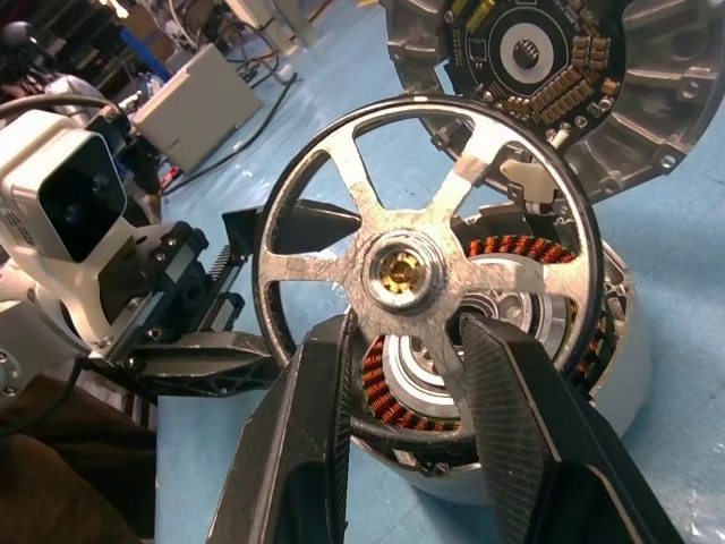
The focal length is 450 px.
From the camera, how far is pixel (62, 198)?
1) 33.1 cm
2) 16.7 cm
2
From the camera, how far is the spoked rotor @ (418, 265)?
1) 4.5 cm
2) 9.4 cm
2
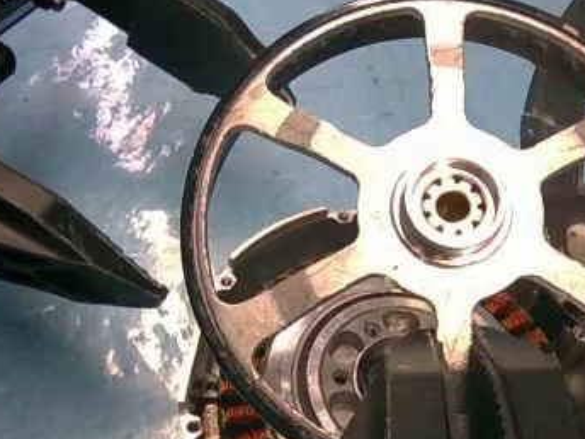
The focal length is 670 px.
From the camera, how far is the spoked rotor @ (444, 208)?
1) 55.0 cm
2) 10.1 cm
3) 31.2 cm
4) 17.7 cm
2
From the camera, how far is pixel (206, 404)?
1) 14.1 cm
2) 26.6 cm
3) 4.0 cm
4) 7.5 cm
1
